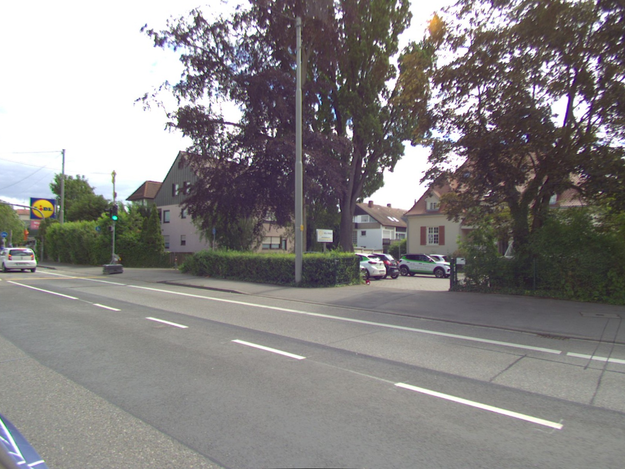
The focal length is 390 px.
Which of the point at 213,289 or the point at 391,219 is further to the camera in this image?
the point at 391,219

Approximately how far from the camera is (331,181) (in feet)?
78.2

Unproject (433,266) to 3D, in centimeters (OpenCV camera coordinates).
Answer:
(825, 209, 2648)

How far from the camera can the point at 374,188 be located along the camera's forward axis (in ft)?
104

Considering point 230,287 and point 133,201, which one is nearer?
point 230,287

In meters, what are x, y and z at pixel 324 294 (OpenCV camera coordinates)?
(0.42, 2.02, 13.63)

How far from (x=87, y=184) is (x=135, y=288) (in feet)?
138

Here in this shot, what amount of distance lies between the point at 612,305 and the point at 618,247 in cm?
159

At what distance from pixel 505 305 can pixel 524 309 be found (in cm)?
59

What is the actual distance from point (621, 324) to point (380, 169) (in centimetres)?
2673

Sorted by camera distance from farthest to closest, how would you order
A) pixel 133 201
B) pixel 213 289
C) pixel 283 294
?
pixel 133 201 → pixel 213 289 → pixel 283 294

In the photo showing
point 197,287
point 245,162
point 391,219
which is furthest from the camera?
point 391,219

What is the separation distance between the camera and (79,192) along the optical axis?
49091mm

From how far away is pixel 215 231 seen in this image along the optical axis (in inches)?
1005

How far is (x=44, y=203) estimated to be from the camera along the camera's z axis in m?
47.1

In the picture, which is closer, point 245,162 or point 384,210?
point 245,162

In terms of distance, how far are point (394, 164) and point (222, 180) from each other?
15.2 metres

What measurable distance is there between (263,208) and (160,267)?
9765mm

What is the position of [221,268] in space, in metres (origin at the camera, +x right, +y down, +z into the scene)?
(-4.28, 1.57, 18.41)

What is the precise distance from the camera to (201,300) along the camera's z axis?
12.4 meters

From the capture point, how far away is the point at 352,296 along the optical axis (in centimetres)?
1289

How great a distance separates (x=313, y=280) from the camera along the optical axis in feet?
49.3

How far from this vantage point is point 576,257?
11.3 meters
